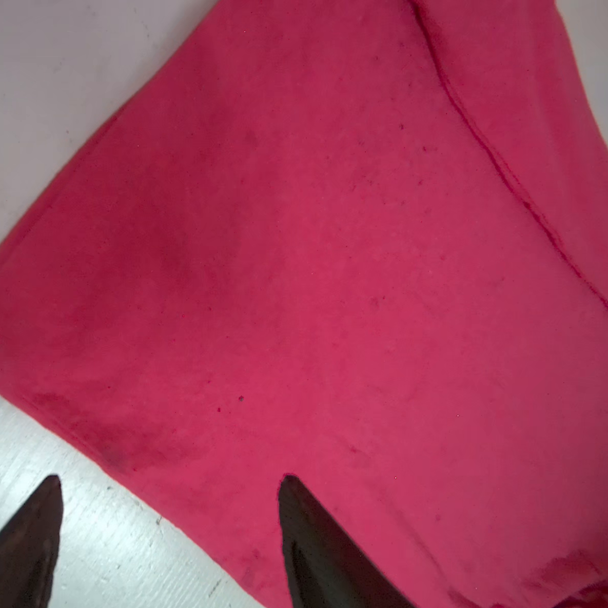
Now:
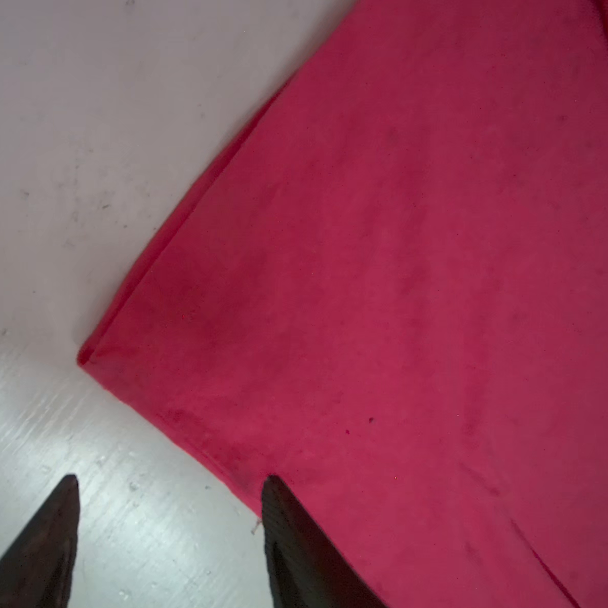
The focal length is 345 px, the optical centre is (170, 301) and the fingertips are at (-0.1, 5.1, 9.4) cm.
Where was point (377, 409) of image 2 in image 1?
[247, 388]
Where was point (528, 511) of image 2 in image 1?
[392, 469]
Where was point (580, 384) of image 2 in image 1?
[432, 354]
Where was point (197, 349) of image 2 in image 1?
[66, 334]
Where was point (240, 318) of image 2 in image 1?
[110, 304]
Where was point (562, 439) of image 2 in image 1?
[419, 403]
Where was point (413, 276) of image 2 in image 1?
[276, 266]
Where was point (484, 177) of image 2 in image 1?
[338, 176]
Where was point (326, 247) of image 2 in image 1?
[192, 238]
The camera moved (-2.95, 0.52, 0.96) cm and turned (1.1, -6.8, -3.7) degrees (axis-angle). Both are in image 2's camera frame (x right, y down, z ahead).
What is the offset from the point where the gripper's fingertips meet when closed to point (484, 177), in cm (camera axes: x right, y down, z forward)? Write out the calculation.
In image 1: (338, 176)
Lens distortion: small
With the camera's turn undone = (338, 176) rotated by (-1.1, 6.8, 3.7) degrees = (399, 188)
Disparity in x = 399 - 484 = -85 px
Pixels from centre = 399 - 170 = 229 px
Depth = (focal length * move right - pixels from centre * move ahead) / disparity = (345 * (-2.95) - 229 * 0.96) / (-85) = (-1017.75 - 219.84) / (-85) = -1237.59 / (-85) = 14.6 cm
Right of the camera ~ 13.3 cm
Down from the camera ~ -4.9 cm
Offset = (right, down, depth) - fingertips = (13.3, -4.9, 14.6) - (-0.1, 5.1, 9.4) = (13.4, -10.0, 5.2) cm
Between the fingers? no
